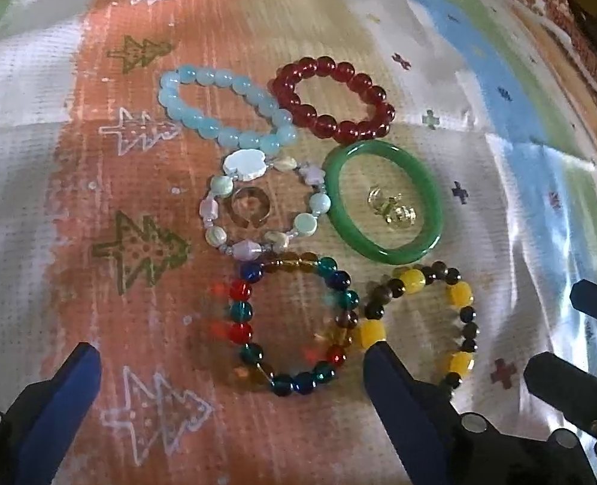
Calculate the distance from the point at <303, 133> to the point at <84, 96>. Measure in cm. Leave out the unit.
12.4
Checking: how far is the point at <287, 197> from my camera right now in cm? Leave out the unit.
18.0
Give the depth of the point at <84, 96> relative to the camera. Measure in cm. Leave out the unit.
16.4
